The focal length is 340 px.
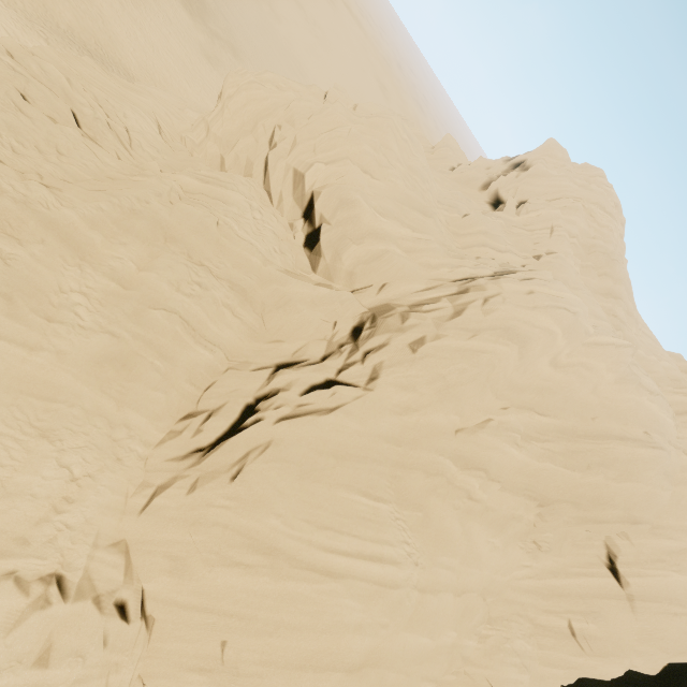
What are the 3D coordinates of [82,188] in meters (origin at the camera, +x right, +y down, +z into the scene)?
(-8.91, -5.29, 11.71)

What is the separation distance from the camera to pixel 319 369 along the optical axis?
1319 centimetres

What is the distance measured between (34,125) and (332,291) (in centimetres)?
1176

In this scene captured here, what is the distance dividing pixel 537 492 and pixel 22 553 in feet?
53.3

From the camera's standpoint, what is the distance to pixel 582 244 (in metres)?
19.4

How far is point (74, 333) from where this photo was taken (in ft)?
34.0

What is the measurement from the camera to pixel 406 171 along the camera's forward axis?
1680cm

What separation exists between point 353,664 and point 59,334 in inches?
492

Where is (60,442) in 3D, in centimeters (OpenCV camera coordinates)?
(-810, 284, 984)

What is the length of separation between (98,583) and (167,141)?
20872 millimetres

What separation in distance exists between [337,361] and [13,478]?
9.88 meters

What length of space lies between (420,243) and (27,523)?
52.0 ft

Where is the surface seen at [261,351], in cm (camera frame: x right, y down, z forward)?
(-351, 34, 1468)

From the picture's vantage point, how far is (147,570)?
10.2 meters

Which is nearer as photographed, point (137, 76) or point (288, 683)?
point (288, 683)

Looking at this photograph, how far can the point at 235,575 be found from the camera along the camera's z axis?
939 centimetres

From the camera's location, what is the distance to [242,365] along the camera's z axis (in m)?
14.1

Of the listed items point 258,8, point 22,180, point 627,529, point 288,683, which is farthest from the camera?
point 258,8

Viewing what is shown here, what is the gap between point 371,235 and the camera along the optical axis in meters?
14.6

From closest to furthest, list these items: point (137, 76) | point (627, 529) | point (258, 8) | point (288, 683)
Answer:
point (288, 683), point (627, 529), point (137, 76), point (258, 8)

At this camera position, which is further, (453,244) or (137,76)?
(137,76)

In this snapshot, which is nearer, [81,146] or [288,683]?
[288,683]

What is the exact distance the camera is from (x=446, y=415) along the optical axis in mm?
12102
